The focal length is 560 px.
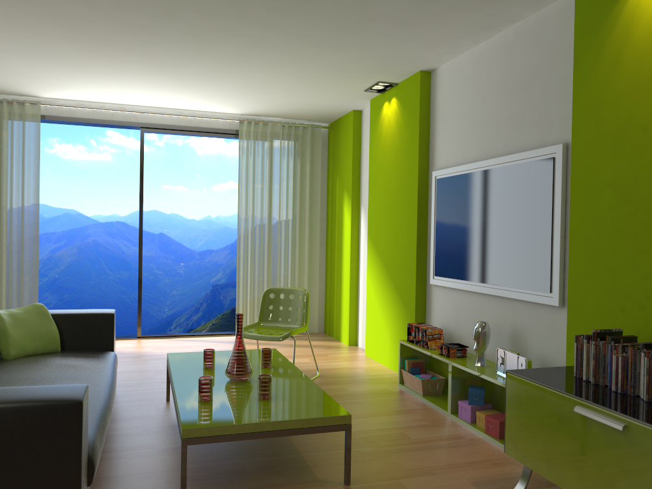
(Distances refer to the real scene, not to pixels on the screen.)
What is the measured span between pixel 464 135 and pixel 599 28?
1.46m

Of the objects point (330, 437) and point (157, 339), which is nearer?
point (330, 437)

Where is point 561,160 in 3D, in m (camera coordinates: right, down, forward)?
(1.35, -0.48, 3.23)

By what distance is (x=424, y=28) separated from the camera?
12.5 feet

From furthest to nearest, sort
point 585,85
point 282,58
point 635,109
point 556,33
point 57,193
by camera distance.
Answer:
1. point 57,193
2. point 282,58
3. point 556,33
4. point 585,85
5. point 635,109

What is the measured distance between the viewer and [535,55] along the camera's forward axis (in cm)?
352

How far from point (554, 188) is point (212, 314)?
10.4 meters

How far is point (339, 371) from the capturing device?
5.11m

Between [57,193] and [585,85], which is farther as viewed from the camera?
[57,193]

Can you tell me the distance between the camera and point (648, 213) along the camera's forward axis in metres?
2.59

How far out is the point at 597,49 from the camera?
2895mm

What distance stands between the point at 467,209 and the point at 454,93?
0.96m

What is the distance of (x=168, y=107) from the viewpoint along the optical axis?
6.36 metres

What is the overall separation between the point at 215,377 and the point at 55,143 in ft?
32.6

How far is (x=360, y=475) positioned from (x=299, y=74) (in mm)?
3409

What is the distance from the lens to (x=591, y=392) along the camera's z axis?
2383 mm

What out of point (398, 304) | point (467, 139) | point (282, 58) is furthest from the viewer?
point (398, 304)

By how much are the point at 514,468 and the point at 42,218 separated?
1100 centimetres

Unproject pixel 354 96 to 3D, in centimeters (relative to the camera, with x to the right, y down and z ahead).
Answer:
(29, -149, 568)

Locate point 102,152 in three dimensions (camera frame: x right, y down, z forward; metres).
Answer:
(-4.75, -1.96, 12.03)

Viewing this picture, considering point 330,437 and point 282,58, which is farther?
point 282,58

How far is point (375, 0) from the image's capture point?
11.1ft

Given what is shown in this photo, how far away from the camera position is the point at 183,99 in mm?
5931
